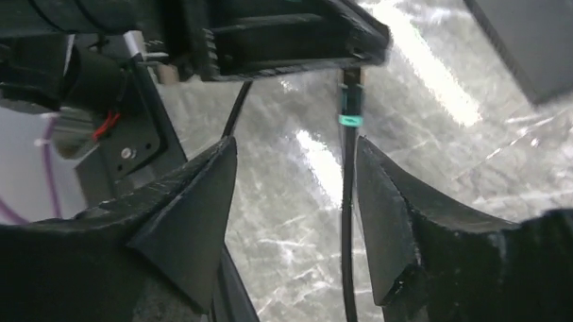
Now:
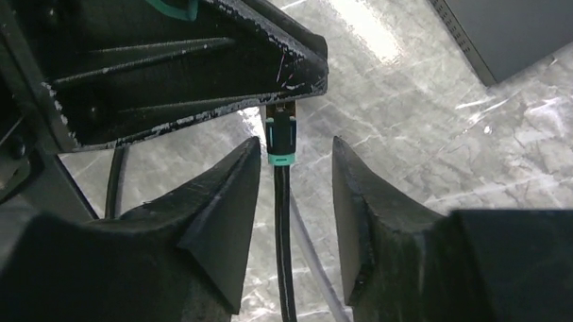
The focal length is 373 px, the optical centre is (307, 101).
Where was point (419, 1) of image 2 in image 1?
[476, 34]
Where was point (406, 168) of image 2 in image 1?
[458, 170]
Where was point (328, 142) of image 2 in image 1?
[391, 143]
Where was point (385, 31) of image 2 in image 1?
[446, 56]
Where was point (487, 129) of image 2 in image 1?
[534, 142]
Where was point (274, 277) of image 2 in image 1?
[335, 254]
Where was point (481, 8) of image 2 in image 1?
[527, 36]
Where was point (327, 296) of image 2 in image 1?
hidden
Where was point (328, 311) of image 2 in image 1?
hidden
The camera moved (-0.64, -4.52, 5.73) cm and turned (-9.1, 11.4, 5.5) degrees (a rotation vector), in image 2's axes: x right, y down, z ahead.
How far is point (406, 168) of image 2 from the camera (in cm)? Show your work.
In image 1: (458, 170)
Lens distortion: small
Corrected for the turn = (458, 170) rotated by (9.1, -11.4, -5.5) degrees = (378, 97)
Parallax in y = 97 - 168 = -71 px
Pixels from centre = 97 - 101 = -4 px
Depth = (focal length × move down - pixels from centre × move ahead) / parallax = (373 × (-4.52) - (-4) × 5.73) / (-71) = (-1685.96 - (-22.92)) / (-71) = -1663.04 / (-71) = 23.4 cm
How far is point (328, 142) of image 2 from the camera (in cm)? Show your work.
In image 1: (391, 143)
Lens distortion: small
Corrected for the turn = (391, 143) rotated by (9.1, -11.4, -5.5) degrees = (316, 79)
Parallax in y = 79 - 142 = -63 px
Pixels from centre = 79 - 101 = -22 px
Depth = (focal length × move down - pixels from centre × move ahead) / parallax = (373 × (-4.52) - (-22) × 5.73) / (-63) = (-1685.96 - (-126.06)) / (-63) = -1559.9 / (-63) = 24.8 cm
